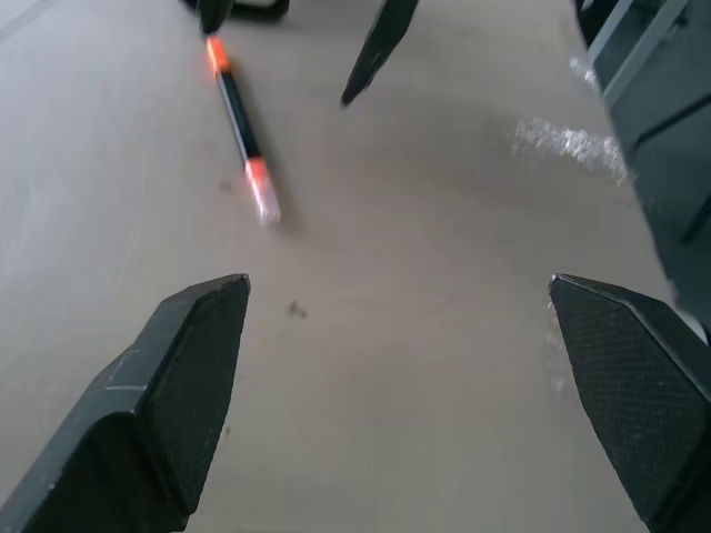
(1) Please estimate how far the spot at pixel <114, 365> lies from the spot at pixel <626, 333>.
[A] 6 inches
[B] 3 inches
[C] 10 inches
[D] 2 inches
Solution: B
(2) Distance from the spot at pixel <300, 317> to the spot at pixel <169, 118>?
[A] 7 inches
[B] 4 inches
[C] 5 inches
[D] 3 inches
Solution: C
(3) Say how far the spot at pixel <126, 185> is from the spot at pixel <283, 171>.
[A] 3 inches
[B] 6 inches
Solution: A
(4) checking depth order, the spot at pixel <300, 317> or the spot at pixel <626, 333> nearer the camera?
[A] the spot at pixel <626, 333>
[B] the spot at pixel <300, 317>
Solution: A
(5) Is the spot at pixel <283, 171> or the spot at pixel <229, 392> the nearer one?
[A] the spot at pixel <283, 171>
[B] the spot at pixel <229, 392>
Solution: B
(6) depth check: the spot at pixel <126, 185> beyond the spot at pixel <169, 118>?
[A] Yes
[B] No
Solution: B
